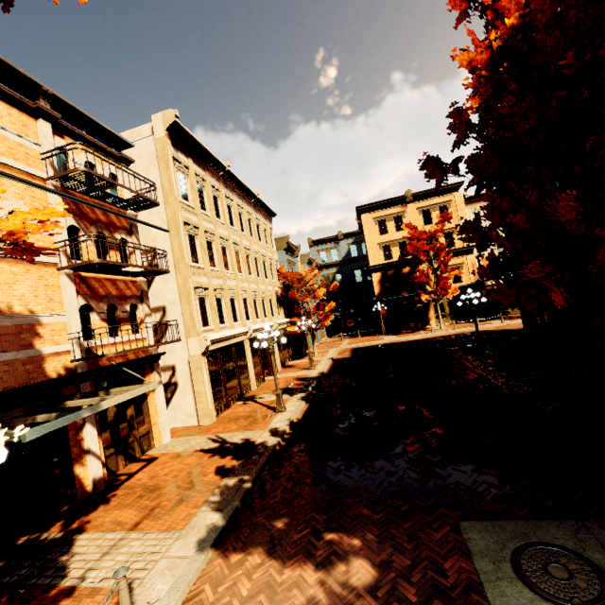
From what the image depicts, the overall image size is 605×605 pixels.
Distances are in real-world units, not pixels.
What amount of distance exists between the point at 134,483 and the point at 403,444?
25.4ft

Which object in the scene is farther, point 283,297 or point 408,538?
point 283,297

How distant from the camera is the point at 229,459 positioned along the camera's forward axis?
9.16 metres

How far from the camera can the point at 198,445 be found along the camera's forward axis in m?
10.7

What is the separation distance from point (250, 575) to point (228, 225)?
16.5m

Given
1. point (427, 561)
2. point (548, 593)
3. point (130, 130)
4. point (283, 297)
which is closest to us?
point (548, 593)

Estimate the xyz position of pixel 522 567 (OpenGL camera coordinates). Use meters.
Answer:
(3.12, -3.77, -4.30)

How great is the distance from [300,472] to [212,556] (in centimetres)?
289

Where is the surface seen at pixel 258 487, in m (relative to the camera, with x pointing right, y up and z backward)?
(-1.10, -4.63, -7.59)

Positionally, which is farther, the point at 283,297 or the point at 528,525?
the point at 283,297

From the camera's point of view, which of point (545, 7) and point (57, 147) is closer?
point (545, 7)

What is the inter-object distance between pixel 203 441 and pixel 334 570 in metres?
7.39

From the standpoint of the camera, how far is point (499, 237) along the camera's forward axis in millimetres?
7078

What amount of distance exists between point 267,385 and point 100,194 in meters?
13.0

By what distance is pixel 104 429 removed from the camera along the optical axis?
9.55 meters

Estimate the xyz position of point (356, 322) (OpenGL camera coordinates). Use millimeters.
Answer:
(8367, -3128, -46562)

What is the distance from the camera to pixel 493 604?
3.88 m

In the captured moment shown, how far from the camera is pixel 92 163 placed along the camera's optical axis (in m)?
10.6

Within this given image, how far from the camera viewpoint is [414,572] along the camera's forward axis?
178 inches

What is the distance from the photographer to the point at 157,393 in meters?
11.5

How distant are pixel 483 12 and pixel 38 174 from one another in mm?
11872

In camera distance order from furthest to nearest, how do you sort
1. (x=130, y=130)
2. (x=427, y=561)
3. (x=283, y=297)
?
(x=283, y=297) → (x=130, y=130) → (x=427, y=561)

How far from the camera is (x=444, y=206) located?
111ft
